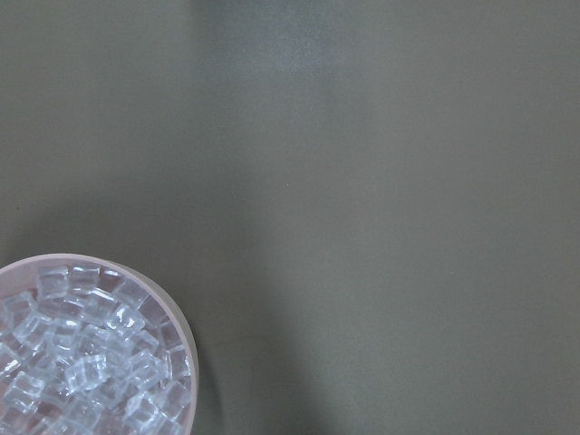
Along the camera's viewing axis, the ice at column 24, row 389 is 34.7 cm out.
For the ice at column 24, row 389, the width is 2.7 cm.
